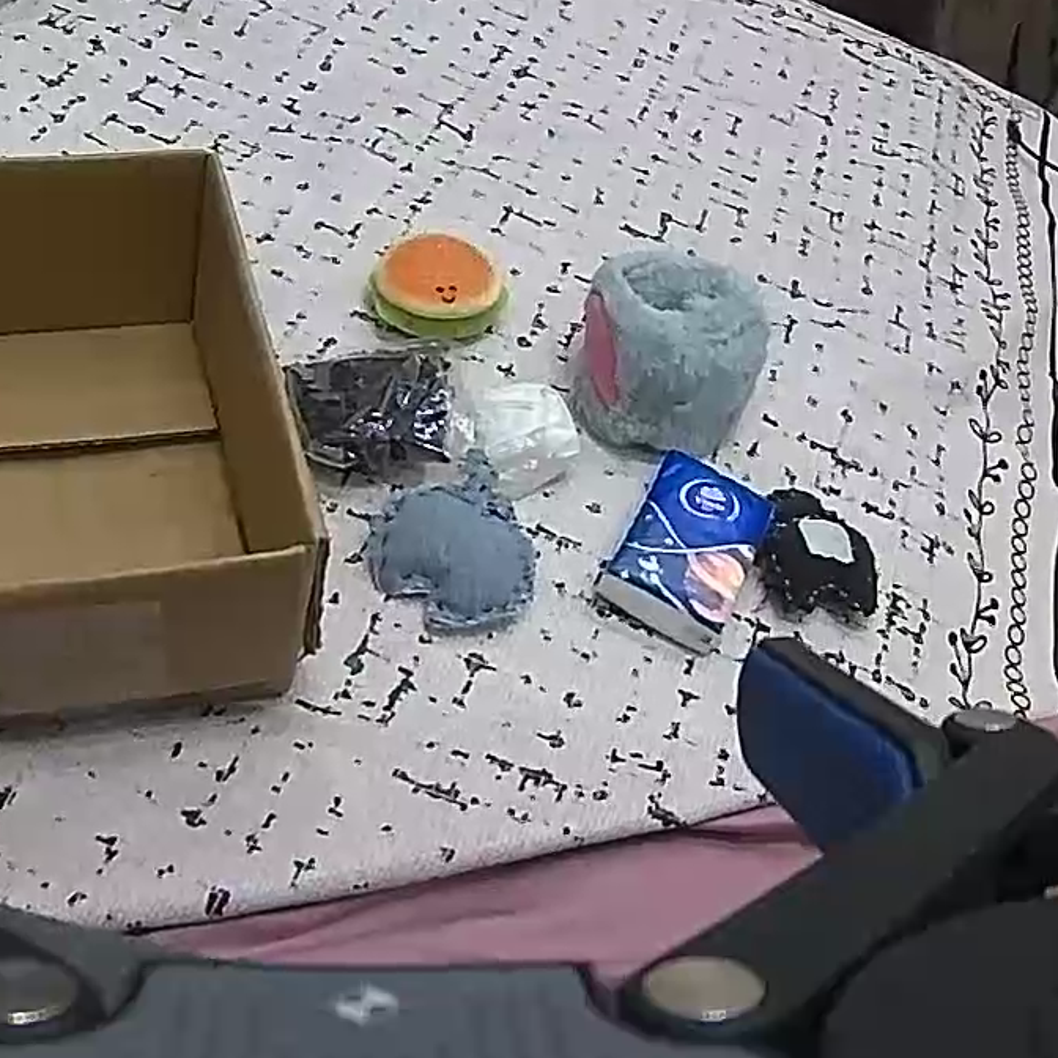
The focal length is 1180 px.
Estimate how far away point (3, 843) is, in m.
0.338
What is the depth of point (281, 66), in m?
0.642
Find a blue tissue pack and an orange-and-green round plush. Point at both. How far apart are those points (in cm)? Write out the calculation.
Blue tissue pack: pixel (684, 558), depth ≈ 42.0 cm
Orange-and-green round plush: pixel (438, 288), depth ≈ 50.7 cm
Gap across the image ≈ 13.6 cm
Depth gap = 50.7 − 42.0 = 8.7 cm
Total distance = √(gap across the image² + depth gap²) = √(13.6² + 8.7²) = 16.1 cm
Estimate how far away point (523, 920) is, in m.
0.337
